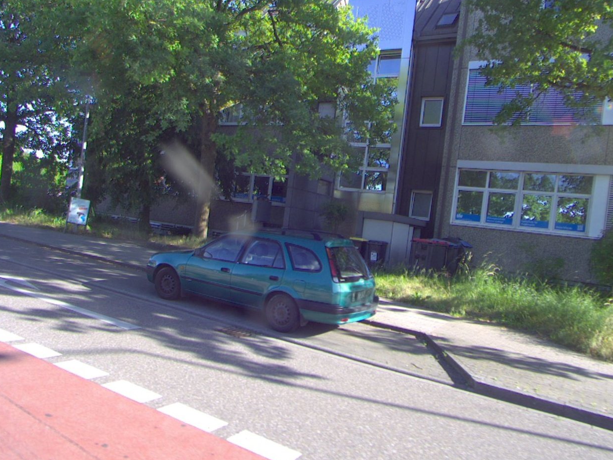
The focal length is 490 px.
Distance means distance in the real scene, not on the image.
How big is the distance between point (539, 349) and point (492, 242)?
37.1ft

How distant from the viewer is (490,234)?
1862 cm

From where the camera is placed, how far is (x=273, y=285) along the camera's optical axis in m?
7.35

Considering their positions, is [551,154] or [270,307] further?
[551,154]

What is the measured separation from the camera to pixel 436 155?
66.6 ft

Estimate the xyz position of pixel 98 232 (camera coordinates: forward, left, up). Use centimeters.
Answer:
(1783, 762, -9)

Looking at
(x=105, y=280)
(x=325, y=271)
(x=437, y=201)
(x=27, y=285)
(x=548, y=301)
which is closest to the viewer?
(x=325, y=271)

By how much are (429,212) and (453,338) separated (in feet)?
42.8

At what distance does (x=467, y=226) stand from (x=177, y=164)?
11.9 meters

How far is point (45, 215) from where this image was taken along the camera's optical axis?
776 inches

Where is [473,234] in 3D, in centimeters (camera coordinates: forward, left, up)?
(1894, -639, -18)

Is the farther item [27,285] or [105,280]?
[105,280]

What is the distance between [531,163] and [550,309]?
1002cm

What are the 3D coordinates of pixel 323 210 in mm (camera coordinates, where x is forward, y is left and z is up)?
(19243, -662, 727)

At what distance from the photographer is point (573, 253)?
1722 centimetres

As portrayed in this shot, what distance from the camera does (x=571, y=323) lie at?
8819 millimetres

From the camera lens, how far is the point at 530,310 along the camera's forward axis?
9739mm

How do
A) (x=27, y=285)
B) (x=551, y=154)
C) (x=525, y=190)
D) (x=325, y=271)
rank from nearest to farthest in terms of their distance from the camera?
(x=325, y=271) → (x=27, y=285) → (x=551, y=154) → (x=525, y=190)

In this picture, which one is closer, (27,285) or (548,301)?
(27,285)

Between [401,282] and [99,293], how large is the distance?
7193mm

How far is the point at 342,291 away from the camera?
700cm

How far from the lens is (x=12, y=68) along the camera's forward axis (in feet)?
41.8

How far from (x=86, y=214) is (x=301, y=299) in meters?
12.9
